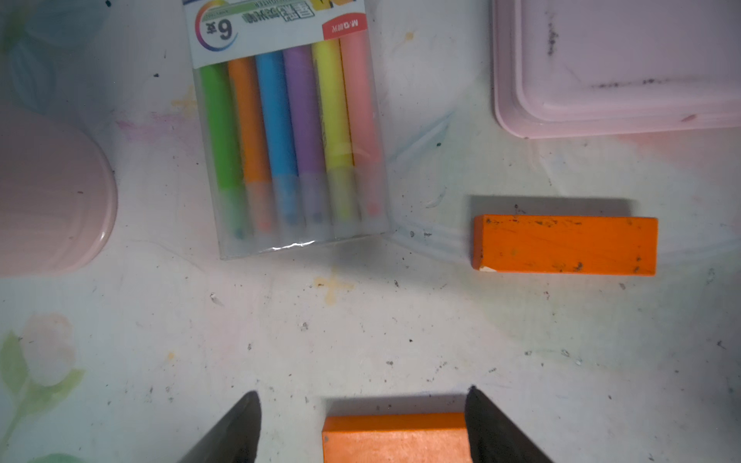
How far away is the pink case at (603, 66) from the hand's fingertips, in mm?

Roughly 164mm.

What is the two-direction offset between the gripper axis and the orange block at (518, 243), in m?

It's 0.083m to the right and 0.027m up.

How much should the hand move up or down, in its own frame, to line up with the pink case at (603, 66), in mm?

Shift 103mm up.

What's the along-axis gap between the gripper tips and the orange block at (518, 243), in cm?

Approx. 6.2cm.

